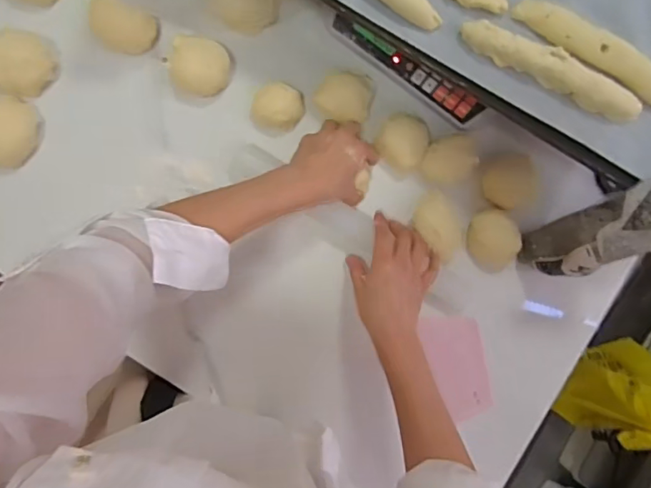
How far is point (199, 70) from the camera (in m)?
0.554
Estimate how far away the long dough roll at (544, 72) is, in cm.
52.7
